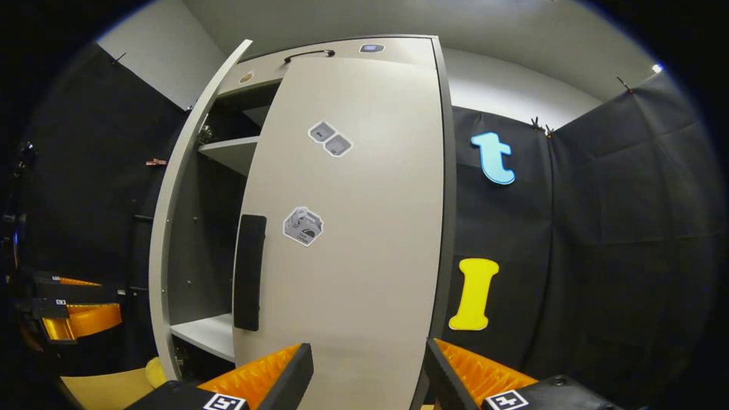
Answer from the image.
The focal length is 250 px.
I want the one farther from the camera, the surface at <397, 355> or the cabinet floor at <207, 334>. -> The cabinet floor at <207, 334> is farther.
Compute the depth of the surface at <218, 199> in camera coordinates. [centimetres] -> Roughly 51.2 centimetres from the viewpoint.
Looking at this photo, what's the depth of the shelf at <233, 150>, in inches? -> Looks like 17.3 inches.
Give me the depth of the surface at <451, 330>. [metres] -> It's 0.783 metres away.
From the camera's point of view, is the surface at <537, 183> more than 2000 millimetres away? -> nope
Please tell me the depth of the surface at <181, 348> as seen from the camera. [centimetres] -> Somewhere near 32.1 centimetres.
